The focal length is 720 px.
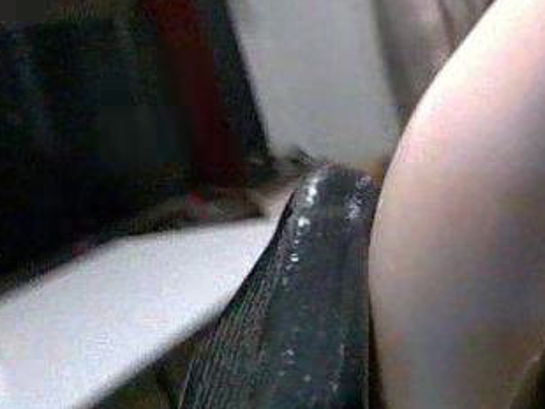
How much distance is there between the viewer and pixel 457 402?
0.064 meters

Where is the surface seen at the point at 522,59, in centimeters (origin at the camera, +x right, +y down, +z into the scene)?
(2.0, -1.2, 5.5)

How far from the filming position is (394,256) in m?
0.064

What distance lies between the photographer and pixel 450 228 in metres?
0.059

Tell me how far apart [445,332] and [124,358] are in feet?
3.149

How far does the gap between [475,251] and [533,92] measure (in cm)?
1.4

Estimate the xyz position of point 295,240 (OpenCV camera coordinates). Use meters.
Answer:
(0.002, 0.003, 0.071)

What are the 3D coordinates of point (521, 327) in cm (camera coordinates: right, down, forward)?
(2.1, 1.1, 6.0)

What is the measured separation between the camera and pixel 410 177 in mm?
63

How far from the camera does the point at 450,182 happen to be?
0.193 ft

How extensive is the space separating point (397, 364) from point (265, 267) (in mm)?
15

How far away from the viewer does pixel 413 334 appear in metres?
0.064

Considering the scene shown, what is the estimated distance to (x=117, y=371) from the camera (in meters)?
0.952

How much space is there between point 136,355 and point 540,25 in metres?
0.969

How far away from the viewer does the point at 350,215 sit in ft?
0.239

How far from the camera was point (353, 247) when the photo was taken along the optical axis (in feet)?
0.228
